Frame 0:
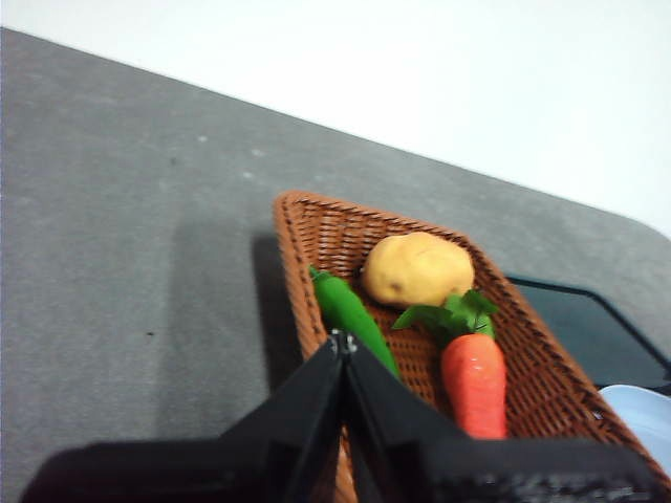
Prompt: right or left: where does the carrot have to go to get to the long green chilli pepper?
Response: left

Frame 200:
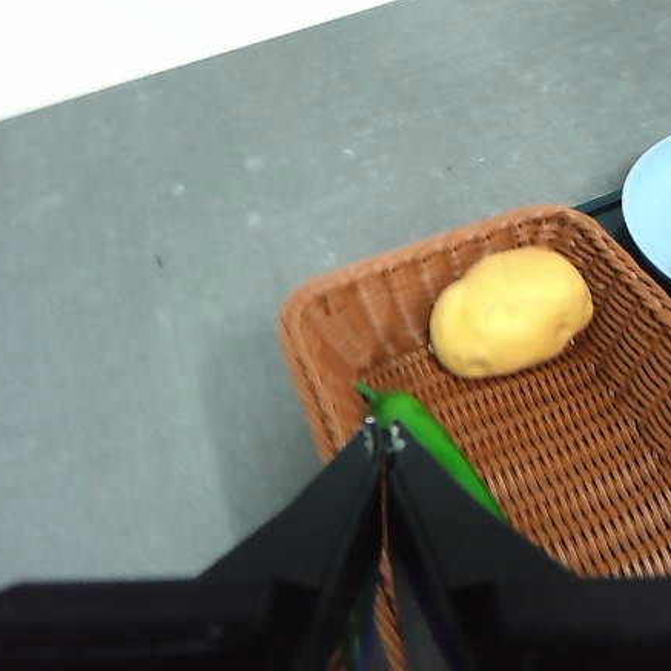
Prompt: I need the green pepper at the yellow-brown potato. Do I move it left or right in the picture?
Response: right

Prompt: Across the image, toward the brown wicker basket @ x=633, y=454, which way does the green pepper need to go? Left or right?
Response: right

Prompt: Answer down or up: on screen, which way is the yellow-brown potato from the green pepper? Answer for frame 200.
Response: up

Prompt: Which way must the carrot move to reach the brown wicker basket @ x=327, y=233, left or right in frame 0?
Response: left

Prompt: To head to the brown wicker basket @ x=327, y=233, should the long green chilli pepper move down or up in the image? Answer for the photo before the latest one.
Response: up

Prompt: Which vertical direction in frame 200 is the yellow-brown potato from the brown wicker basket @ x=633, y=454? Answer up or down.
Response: up

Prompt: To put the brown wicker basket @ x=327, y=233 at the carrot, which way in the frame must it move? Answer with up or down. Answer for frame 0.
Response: down

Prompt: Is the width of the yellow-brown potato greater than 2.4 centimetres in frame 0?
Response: yes

